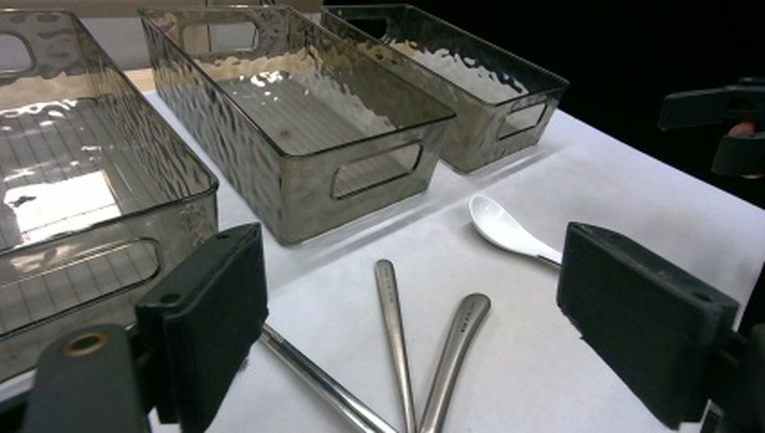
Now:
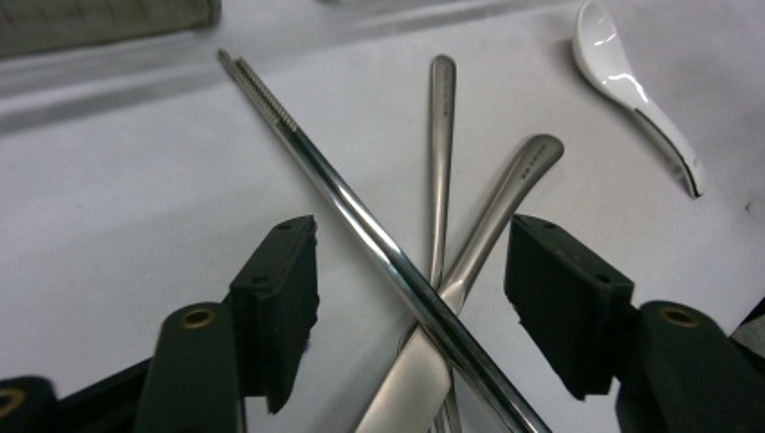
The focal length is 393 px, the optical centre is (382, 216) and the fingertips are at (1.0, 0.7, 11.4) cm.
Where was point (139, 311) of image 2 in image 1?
out of view
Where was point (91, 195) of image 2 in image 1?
out of view
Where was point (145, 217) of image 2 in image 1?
out of view
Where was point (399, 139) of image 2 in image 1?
[361, 328]
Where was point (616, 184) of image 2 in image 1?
[545, 316]
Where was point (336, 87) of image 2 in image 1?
[308, 303]
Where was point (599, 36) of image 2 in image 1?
[492, 215]
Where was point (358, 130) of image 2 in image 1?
[329, 330]
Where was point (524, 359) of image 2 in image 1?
out of view
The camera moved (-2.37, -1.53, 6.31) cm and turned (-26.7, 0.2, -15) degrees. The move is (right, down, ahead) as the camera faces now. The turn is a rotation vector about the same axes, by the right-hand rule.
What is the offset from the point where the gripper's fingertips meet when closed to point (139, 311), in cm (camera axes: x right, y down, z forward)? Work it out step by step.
In image 1: out of view, so can't triangulate
Depth by eye ≈ 12.6 cm
Right of the camera = (x - centre x) · depth / focal length = (139 - 382) · 12.6 / 393 = -7.8 cm
Down from the camera = (y - centre y) · depth / focal length = (311 - 216) · 12.6 / 393 = 3.0 cm
From the fingertips = (right, down, depth) - fingertips = (-7.8, 3.0, 12.6) - (1.0, 0.7, 11.4) = (-8.8, 2.3, 1.2) cm
Would the fingertips close on that exact spot? no
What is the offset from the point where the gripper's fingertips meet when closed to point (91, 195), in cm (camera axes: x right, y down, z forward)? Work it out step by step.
In image 1: out of view, so can't triangulate
Depth by eye ≈ 13.1 cm
Right of the camera = (x - centre x) · depth / focal length = (91 - 382) · 13.1 / 393 = -9.7 cm
Down from the camera = (y - centre y) · depth / focal length = (195 - 216) · 13.1 / 393 = -0.7 cm
From the fingertips = (right, down, depth) - fingertips = (-9.7, -0.7, 13.1) - (1.0, 0.7, 11.4) = (-10.7, -1.4, 1.7) cm
Would the fingertips close on that exact spot? no
